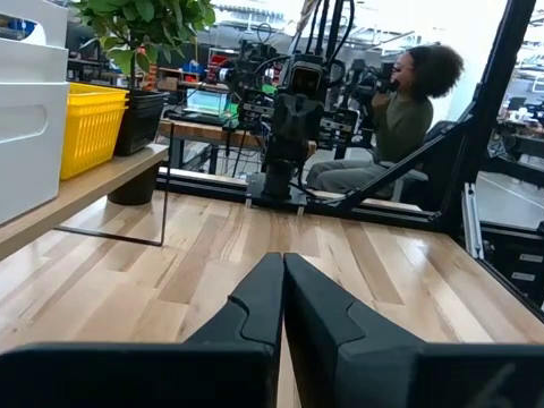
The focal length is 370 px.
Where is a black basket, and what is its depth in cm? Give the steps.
Pixel: (142, 117)
Endpoints: (131, 154), (150, 91)
Size in pixels = √((150 − 131)² + (154 − 91)²) = 66 px
Actual size ≈ 7.4 cm
Distance = focal length × actual size ÷ size in pixels = 370 × 7.4 ÷ 66 = 41.5 cm
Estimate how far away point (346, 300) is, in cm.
7.5
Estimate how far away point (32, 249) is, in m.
0.482
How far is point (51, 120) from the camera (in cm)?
24.5
